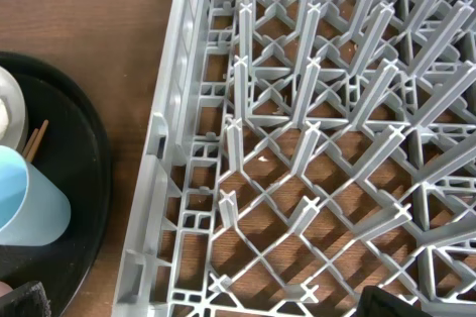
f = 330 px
Compared with the fingertips, the light blue cup sits off to the side by 181 millimeters left.
Distance from the fingertips to the round black tray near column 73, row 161: 284 millimeters.
The gripper's remaining advance to be level with the light blue cup is 183 millimeters.
